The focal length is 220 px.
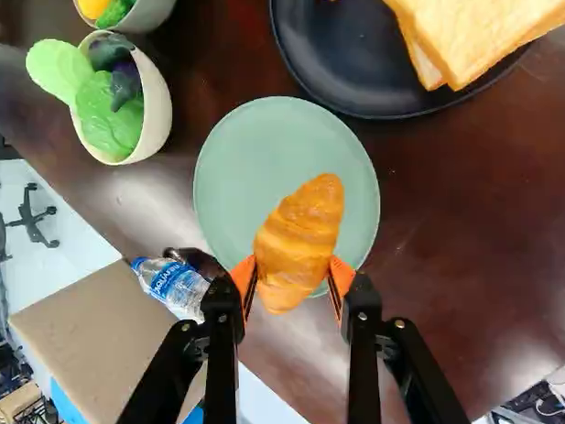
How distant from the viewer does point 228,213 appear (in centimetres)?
32.4

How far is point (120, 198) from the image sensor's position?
1.403 feet

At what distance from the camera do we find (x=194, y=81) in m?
0.315

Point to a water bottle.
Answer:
(178, 286)

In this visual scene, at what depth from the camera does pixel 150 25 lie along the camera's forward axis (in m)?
0.283

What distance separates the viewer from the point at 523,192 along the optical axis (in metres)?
0.190

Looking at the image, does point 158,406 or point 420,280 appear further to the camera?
point 420,280

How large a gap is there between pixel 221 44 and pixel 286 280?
0.302 m

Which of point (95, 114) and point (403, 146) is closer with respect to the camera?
point (403, 146)

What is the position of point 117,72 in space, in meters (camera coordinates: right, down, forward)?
(-0.177, -0.150, 0.244)

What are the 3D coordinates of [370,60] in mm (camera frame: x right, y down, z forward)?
(89, -152, 221)

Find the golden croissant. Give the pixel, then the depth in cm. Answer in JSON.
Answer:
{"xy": [301, 239], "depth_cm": 15.9}

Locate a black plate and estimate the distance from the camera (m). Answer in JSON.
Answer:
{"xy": [352, 92], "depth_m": 0.228}

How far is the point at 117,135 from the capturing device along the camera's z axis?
0.282 meters

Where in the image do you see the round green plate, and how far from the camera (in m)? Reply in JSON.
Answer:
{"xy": [238, 174], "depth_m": 0.304}

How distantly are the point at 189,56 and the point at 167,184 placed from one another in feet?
0.624

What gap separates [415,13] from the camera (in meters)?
0.169

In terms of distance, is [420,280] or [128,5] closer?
[420,280]

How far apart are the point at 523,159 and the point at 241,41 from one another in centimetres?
32.6

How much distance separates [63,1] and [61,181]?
0.341 metres

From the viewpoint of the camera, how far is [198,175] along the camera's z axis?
12.74 inches
